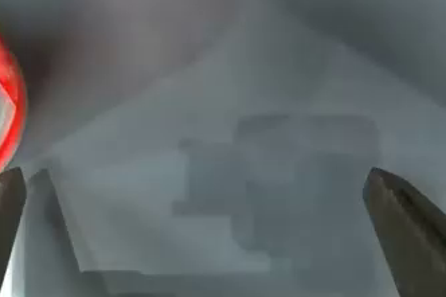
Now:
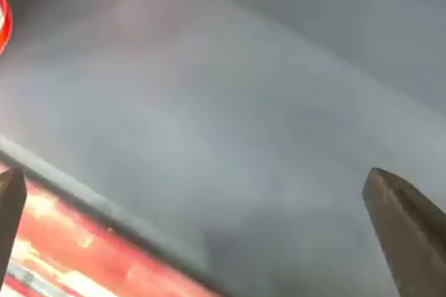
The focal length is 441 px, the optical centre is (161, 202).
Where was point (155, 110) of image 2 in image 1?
[177, 216]
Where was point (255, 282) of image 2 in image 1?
out of view
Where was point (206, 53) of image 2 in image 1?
[254, 111]
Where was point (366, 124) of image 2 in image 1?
out of view
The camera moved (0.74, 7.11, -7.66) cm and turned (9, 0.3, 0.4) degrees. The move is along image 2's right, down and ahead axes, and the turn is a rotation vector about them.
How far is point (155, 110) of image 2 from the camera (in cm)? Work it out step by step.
Match in image 1: (177, 216)
Lens distortion: small
Corrected for the turn = (177, 216) rotated by (-9, -0.3, -0.4) degrees = (175, 286)
Parallax in y = 286 - 110 = 176 px
Pixels from centre = 286 - 202 = 84 px
Depth = (focal length × move down - pixels from centre × move ahead) / parallax = (441 × 7.11 - 84 × (-7.66)) / 176 = (3135.51 - (-643.44)) / 176 = 3778.95 / 176 = 21.5 cm
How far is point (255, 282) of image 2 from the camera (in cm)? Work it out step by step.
Match in image 1: out of view, so can't triangulate
Estimated depth ≈ 18.7 cm
